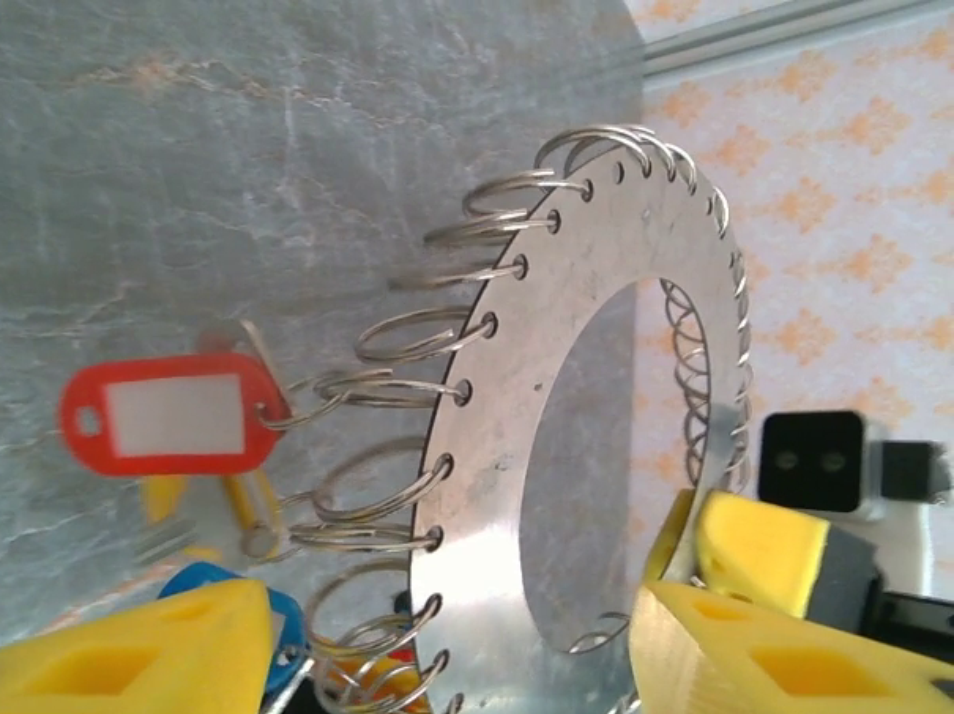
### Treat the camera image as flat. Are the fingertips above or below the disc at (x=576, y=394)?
In the camera image, the fingertips are below the disc at (x=576, y=394).

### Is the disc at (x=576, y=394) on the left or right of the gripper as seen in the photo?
Should be right.

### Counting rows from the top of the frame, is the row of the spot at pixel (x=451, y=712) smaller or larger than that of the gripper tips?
The row number is larger for the spot at pixel (x=451, y=712).

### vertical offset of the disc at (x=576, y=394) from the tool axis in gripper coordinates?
It's 16.8 centimetres down.

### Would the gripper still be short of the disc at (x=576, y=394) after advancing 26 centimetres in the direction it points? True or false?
True.

